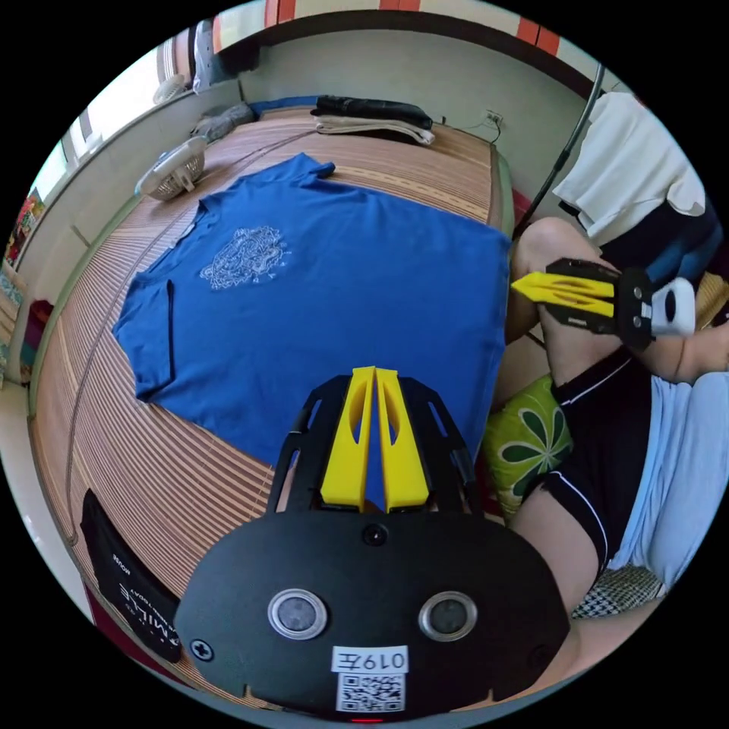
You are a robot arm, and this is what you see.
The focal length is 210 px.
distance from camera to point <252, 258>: 35.1 cm
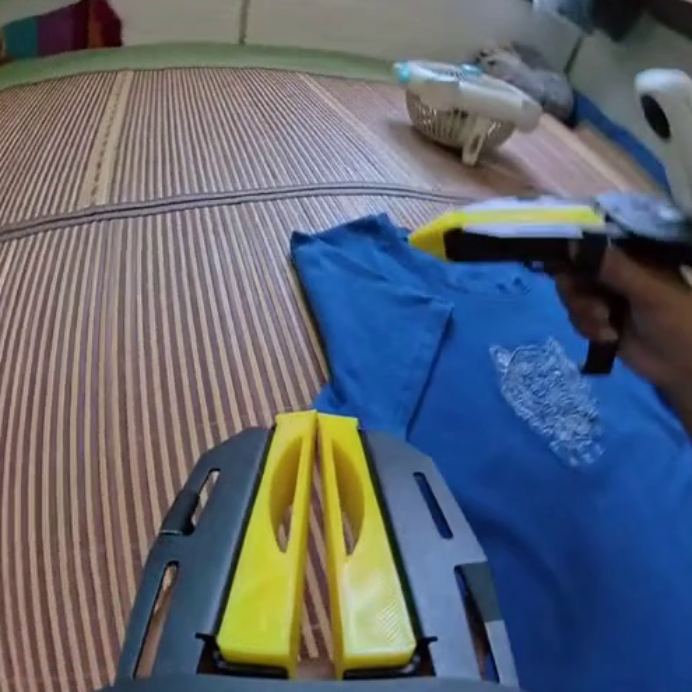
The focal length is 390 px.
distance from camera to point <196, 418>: 33.1 cm
